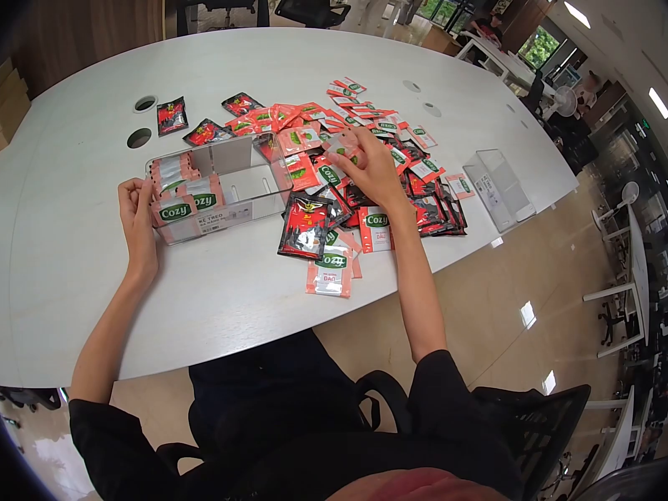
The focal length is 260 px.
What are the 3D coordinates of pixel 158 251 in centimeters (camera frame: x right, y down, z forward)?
(-25.8, 0.6, 31.4)

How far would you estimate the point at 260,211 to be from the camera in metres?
0.393

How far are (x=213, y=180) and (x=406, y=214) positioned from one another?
0.290m

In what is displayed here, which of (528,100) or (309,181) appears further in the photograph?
(528,100)

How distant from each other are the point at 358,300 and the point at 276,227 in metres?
0.168

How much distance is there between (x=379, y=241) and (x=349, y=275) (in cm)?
8.7

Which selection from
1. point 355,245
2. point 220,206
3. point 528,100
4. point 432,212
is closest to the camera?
point 220,206

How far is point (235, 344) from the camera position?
30.9cm

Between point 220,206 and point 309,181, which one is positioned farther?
point 309,181

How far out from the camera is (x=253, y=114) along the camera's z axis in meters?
0.445

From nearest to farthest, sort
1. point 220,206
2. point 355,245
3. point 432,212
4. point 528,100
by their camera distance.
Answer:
point 220,206
point 355,245
point 432,212
point 528,100

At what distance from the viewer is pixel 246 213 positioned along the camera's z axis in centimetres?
35.0

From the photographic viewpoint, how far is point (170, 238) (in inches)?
12.55

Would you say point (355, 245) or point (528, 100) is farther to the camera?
point (528, 100)

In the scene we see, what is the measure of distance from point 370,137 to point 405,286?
23.7cm

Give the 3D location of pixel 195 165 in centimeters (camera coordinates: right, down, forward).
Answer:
(-20.8, -12.2, 32.6)

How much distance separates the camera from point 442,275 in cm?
123.4

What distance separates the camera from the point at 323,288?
0.371m

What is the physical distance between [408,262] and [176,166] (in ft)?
1.242

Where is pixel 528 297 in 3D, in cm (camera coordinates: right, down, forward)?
(142.5, 38.1, 147.5)

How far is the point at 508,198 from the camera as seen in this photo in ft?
1.881

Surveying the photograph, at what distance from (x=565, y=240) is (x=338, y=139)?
8.919 ft

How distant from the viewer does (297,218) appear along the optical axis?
1.274 feet
